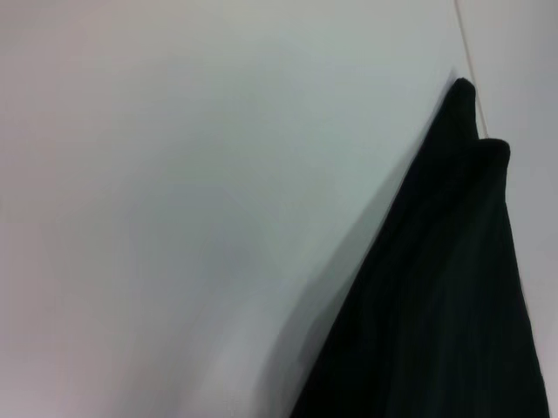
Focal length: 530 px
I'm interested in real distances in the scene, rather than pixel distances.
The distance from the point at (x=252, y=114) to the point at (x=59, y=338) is 8.7 cm.
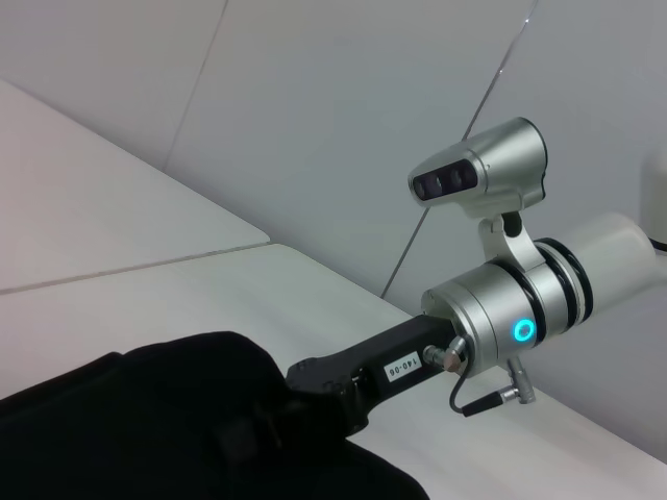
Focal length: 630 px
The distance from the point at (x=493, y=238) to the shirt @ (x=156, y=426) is 25.3 cm.
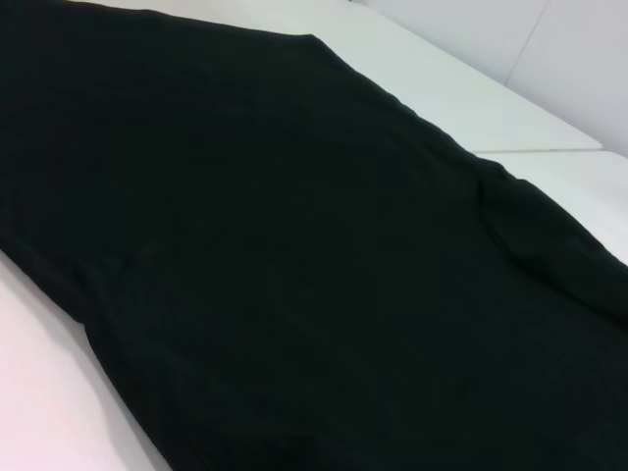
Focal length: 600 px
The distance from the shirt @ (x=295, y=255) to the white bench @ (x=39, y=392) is 17.3 cm.
